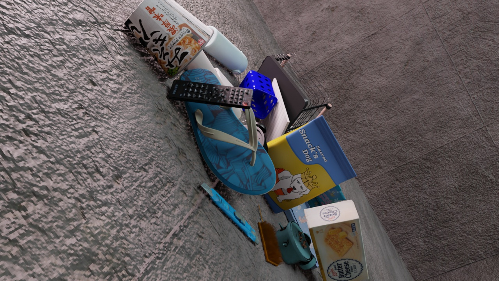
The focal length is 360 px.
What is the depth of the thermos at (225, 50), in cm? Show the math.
Edges: (207, 26), (248, 63)
Physical size across the line of sight ≈ 15.8 cm
Size in pixels = √((248 - 207)² + (63 - 26)²) = 55 px
Depth = focal length · physical size / size in pixels = 360 · 15.8 / 55 = 103.4 cm
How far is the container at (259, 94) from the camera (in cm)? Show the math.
Edges: (248, 71), (270, 112)
Physical size across the line of sight ≈ 13.6 cm
Size in pixels = √((270 - 248)² + (112 - 71)²) = 47 px
Depth = focal length · physical size / size in pixels = 360 · 13.6 / 47 = 104.2 cm
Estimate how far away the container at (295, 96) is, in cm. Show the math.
Edges: (275, 54), (307, 122)
Physical size across the line of sight ≈ 24.1 cm
Size in pixels = √((307 - 275)² + (122 - 54)²) = 75 px
Depth = focal length · physical size / size in pixels = 360 · 24.1 / 75 = 115.7 cm
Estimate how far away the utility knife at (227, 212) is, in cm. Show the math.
Edges: (201, 183), (258, 240)
Physical size across the line of sight ≈ 14.1 cm
Size in pixels = √((258 - 201)² + (240 - 183)²) = 81 px
Depth = focal length · physical size / size in pixels = 360 · 14.1 / 81 = 62.7 cm
